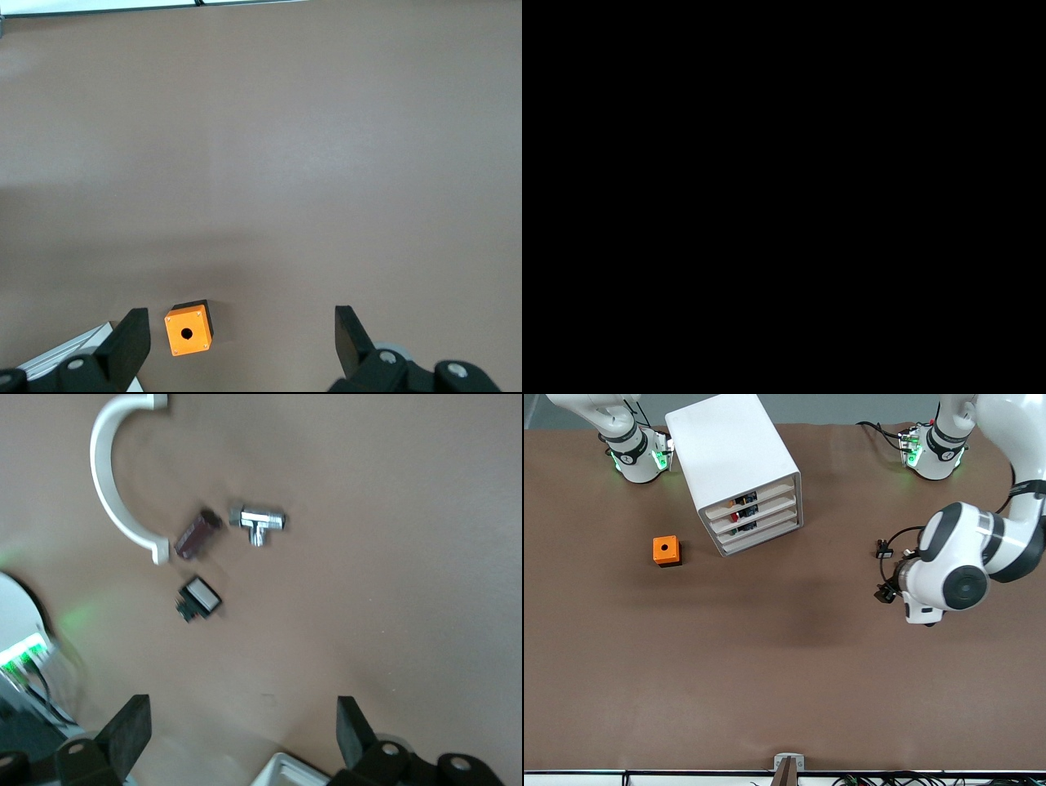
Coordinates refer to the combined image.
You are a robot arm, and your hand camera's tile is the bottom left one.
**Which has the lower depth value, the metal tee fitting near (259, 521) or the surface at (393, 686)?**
the metal tee fitting near (259, 521)

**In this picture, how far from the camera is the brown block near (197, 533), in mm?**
approximately 351 millimetres

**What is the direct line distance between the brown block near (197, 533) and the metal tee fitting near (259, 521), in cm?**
approximately 7.3 centimetres

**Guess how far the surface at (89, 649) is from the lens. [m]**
approximately 0.562 metres

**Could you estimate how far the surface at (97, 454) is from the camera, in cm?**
approximately 35.6 centimetres

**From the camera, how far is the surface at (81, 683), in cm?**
approximately 62.2 centimetres

